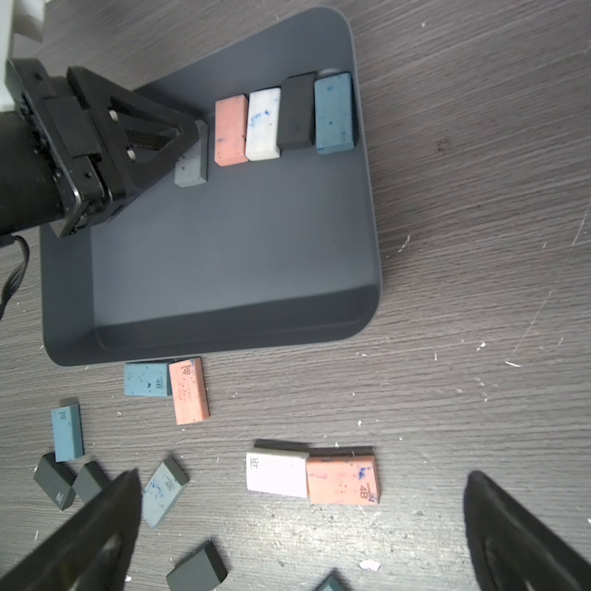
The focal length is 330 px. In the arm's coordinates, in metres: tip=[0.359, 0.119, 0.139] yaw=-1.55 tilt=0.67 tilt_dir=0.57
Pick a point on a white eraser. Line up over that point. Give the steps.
White eraser: pixel (263, 99)
Where the gripper would land: (388, 401)
Error right in the image ≈ -0.083 m
Error up in the image ≈ 0.195 m
Image right, in the arm's axes = (cos(yaw), sin(yaw)) = (cos(-1.55), sin(-1.55)) = (0.021, -1.000)
Image up, in the arm's axes = (-sin(yaw), cos(yaw)) = (1.000, 0.021)
Move = error right × image right + error up × image up = -0.083 × (0.021, -1.000) + 0.195 × (1.000, 0.021) = (0.193, 0.087) m
New position = tip + move = (0.359, 0.119) + (0.193, 0.087) = (0.552, 0.206) m
Length of the move = √(0.193² + 0.087²) = 0.212 m
Already lined up (within 0.02 m)? 0.212 ≥ 0.02, so no
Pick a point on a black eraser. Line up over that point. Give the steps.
Black eraser: pixel (296, 101)
Where the gripper would land: (388, 401)
Error right in the image ≈ -0.057 m
Error up in the image ≈ 0.188 m
Image right, in the arm's axes = (cos(yaw), sin(yaw)) = (cos(-1.55), sin(-1.55)) = (0.021, -1.000)
Image up, in the arm's axes = (-sin(yaw), cos(yaw)) = (1.000, 0.021)
Move = error right × image right + error up × image up = -0.057 × (0.021, -1.000) + 0.188 × (1.000, 0.021) = (0.187, 0.061) m
New position = tip + move = (0.359, 0.119) + (0.187, 0.061) = (0.546, 0.180) m
Length of the move = √(0.187² + 0.061²) = 0.197 m
Already lined up (within 0.02 m)? 0.197 ≥ 0.02, so no
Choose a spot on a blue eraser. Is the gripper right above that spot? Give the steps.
Blue eraser: pixel (332, 89)
Where the gripper would land: (388, 401)
Error right in the image ≈ -0.031 m
Error up in the image ≈ 0.191 m
Image right, in the arm's axes = (cos(yaw), sin(yaw)) = (cos(-1.55), sin(-1.55)) = (0.021, -1.000)
Image up, in the arm's axes = (-sin(yaw), cos(yaw)) = (1.000, 0.021)
Move = error right × image right + error up × image up = -0.031 × (0.021, -1.000) + 0.191 × (1.000, 0.021) = (0.190, 0.035) m
New position = tip + move = (0.359, 0.119) + (0.190, 0.035) = (0.549, 0.154) m
Length of the move = √(0.190² + 0.035²) = 0.193 m
Lined up (within 0.02 m)? 0.193 ≥ 0.02, so no
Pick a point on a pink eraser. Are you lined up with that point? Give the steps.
Pink eraser: pixel (231, 107)
Where the gripper would land: (388, 401)
Error right in the image ≈ -0.109 m
Error up in the image ≈ 0.195 m
Image right, in the arm's axes = (cos(yaw), sin(yaw)) = (cos(-1.55), sin(-1.55)) = (0.021, -1.000)
Image up, in the arm's axes = (-sin(yaw), cos(yaw)) = (1.000, 0.021)
Move = error right × image right + error up × image up = -0.109 × (0.021, -1.000) + 0.195 × (1.000, 0.021) = (0.193, 0.113) m
New position = tip + move = (0.359, 0.119) + (0.193, 0.113) = (0.552, 0.232) m
Length of the move = √(0.193² + 0.113²) = 0.224 m
Lined up (within 0.02 m)? 0.224 ≥ 0.02, so no
